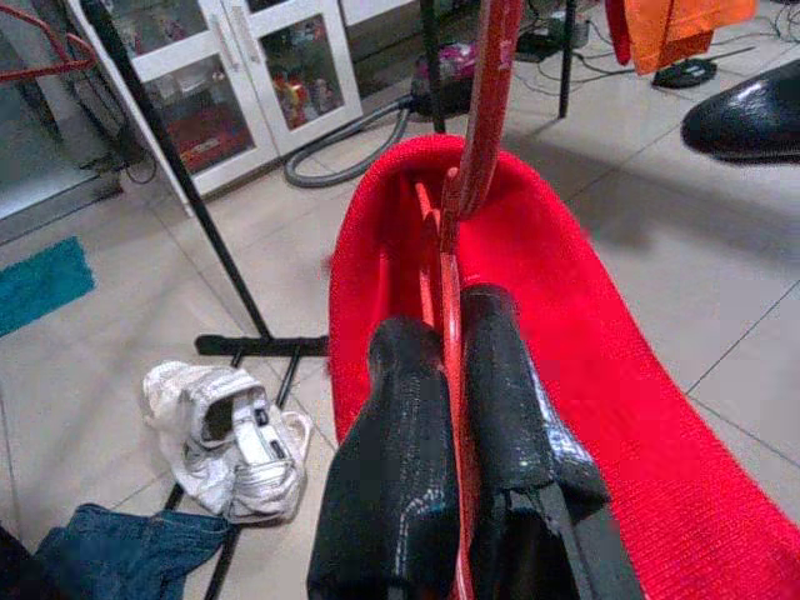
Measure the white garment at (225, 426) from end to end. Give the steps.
Actual size ~ 25.1 cm
Opposite edges: (215, 513), (232, 368)
Apparent size = sqrt((232 - 215)**2 + (513 - 368)**2) = 146 px
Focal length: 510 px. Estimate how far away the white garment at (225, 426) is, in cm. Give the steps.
Distance from the camera = focal length * actual size / apparent size = 510 * 25.1 / 146 = 87.7 cm
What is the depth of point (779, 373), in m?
0.936
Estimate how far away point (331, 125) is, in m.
1.732
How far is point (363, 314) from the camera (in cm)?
15.1
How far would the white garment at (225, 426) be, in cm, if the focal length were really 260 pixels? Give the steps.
Distance from the camera = focal length * actual size / apparent size = 260 * 25.1 / 146 = 44.7 cm
